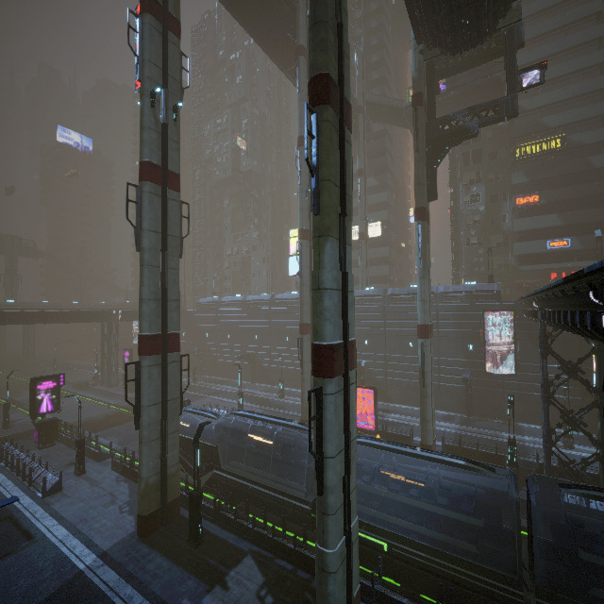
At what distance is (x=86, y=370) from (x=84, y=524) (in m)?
54.9

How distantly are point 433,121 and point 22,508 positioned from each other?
38111 mm

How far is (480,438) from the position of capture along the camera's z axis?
26.5m

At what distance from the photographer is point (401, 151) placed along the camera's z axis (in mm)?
58000

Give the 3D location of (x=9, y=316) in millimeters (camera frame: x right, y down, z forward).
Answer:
(-35363, 1771, 36562)

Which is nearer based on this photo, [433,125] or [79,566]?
[79,566]

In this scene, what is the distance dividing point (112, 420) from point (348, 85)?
4018cm

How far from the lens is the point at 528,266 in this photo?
123 ft

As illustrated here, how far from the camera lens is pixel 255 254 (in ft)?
221

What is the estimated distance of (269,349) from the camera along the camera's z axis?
153 feet

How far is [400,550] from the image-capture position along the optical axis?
12406 millimetres

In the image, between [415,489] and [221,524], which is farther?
[221,524]

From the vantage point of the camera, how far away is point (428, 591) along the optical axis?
39.1 ft

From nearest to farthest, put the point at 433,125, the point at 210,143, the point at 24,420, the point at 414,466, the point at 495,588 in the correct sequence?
the point at 495,588
the point at 414,466
the point at 433,125
the point at 24,420
the point at 210,143

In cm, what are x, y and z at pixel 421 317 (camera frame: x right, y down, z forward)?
(910, 119, 2303)

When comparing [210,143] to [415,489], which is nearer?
[415,489]

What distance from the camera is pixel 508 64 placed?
70.3ft

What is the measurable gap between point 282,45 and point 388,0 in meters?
35.3

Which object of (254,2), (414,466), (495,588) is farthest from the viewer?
(254,2)

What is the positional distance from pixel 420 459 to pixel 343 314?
7721 mm

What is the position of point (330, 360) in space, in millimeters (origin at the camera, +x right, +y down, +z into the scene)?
(930, 1875, 9758)

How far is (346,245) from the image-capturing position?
11.1 meters

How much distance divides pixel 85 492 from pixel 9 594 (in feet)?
23.7
